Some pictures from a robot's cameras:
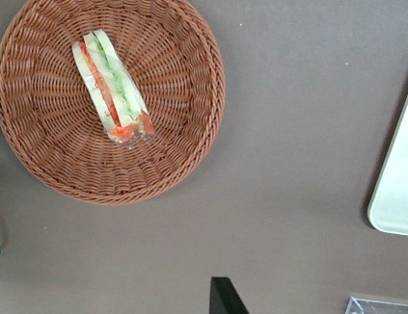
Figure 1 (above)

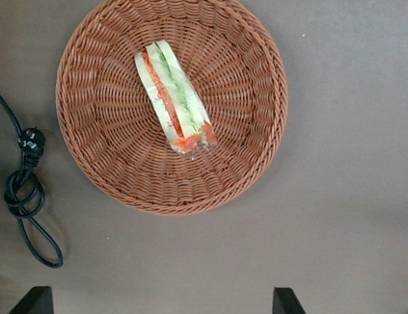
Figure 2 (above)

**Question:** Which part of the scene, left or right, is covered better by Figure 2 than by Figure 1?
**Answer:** left

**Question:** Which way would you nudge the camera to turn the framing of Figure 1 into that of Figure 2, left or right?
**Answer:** left

